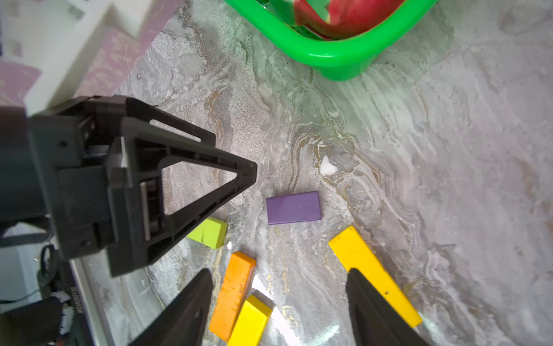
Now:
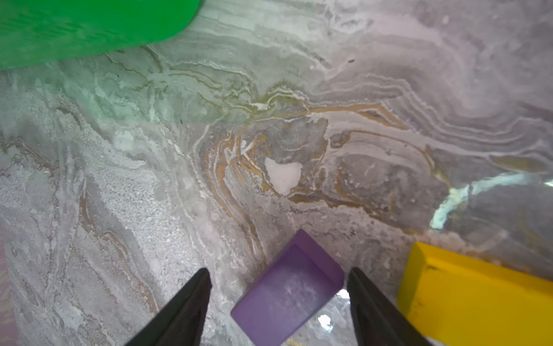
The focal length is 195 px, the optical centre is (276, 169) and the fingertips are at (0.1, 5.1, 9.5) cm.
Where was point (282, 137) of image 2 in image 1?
[338, 154]
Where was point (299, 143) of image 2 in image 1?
[343, 162]
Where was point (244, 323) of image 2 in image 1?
[268, 207]
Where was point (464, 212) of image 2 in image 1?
[377, 229]
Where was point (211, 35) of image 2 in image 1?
[342, 92]
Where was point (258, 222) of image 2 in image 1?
[302, 176]
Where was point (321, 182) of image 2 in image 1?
[339, 182]
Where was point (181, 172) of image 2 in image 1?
[283, 128]
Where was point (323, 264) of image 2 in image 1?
[319, 208]
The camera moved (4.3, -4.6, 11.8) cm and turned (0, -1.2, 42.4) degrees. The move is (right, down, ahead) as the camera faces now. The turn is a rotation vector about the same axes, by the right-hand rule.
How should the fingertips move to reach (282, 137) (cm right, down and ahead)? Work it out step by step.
In image 1: (338, 154)
Lens distortion: small
With the camera's turn undone = (338, 154) rotated by (0, 1.2, -42.4) degrees = (316, 114)
Parallax in x = 316 − 282 = 34 px
Pixels from centre = 316 − 276 = 40 px
Depth = (focal length × move right − pixels from centre × move ahead) ÷ parallax = (195 × 4.3 − 40 × 11.8) ÷ 34 = (838.5 − 472) ÷ 34 = 366.5 ÷ 34 = 10.8 cm
Right of the camera = (x − centre x) × depth ÷ focal length = (282 − 276) × 10.8 ÷ 195 = 0.3 cm
Down from the camera = (y − centre y) × depth ÷ focal length = (137 − 169) × 10.8 ÷ 195 = -1.8 cm
From the fingertips = (right, down, depth) − fingertips = (0.3, -1.8, 10.8) − (0.1, 5.1, 9.5) = (0.2, -6.9, 1.3) cm
Is that point where the fingertips would close? no
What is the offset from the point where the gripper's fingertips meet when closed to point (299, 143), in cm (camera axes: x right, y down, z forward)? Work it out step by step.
In image 1: (343, 162)
Lens distortion: small
With the camera's turn undone = (343, 162) rotated by (0, 1.2, -42.4) degrees = (325, 117)
Parallax in x = 325 − 299 = 26 px
Pixels from centre = 325 − 276 = 49 px
Depth = (focal length × move right − pixels from centre × move ahead) ÷ parallax = (195 × 4.3 − 49 × 11.8) ÷ 26 = (838.5 − 578.2) ÷ 26 = 260.3 ÷ 26 = 10.0 cm
Right of the camera = (x − centre x) × depth ÷ focal length = (299 − 276) × 10.0 ÷ 195 = 1.2 cm
Down from the camera = (y − centre y) × depth ÷ focal length = (143 − 169) × 10.0 ÷ 195 = -1.3 cm
From the fingertips = (right, down, depth) − fingertips = (1.2, -1.3, 10.0) − (0.1, 5.1, 9.5) = (1.1, -6.4, 0.5) cm
Is that point where the fingertips would close? no
